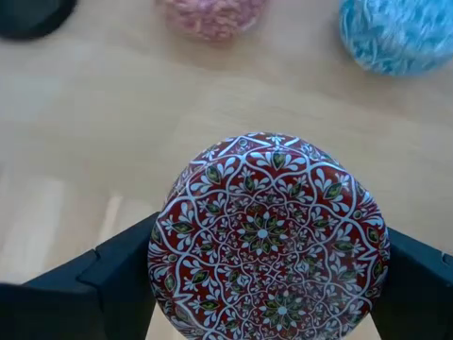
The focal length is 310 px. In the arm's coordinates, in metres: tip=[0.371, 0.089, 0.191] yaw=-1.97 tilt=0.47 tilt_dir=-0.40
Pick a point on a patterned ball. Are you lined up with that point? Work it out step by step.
Patterned ball: pixel (268, 250)
Going straight down, the gripper lands at: (256, 226)
Gap right in the picture ≈ -0.001 m
Gap up in the picture ≈ -0.004 m
Picture right, in the arm's axes = (cos(yaw), sin(yaw)) = (cos(-1.97), sin(-1.97)) = (-0.389, -0.921)
Picture up, in the arm's axes = (-sin(yaw), cos(yaw)) = (0.921, -0.389)
Move = gap right · picture right + gap up · picture up = -0.001 · (-0.389, -0.921) + (-0.004) · (0.921, -0.389) = (-0.003, 0.002) m
Target = tip + move = (0.371, 0.089) + (-0.003, 0.002) = (0.368, 0.091) m
Length of the move = √((-0.003)² + 0.002²) = 0.004 m
Lined up (within 0.02 m)? 0.004 < 0.02, so yes
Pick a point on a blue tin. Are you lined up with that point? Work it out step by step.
Blue tin: pixel (405, 36)
Going straight down, the gripper lands at: (256, 226)
Gap right in the picture ≈ 0.063 m
Gap up in the picture ≈ 0.077 m
Picture right, in the arm's axes = (cos(yaw), sin(yaw)) = (cos(-1.97), sin(-1.97)) = (-0.389, -0.921)
Picture up, in the arm's axes = (-sin(yaw), cos(yaw)) = (0.921, -0.389)
Move = gap right · picture right + gap up · picture up = 0.063 · (-0.389, -0.921) + 0.077 · (0.921, -0.389) = (0.046, -0.088) m
Target = tip + move = (0.371, 0.089) + (0.046, -0.088) = (0.417, 0.001) m
Length of the move = √(0.046² + (-0.088)²) = 0.099 m
Lined up (within 0.02 m)? 0.099 ≥ 0.02, so no
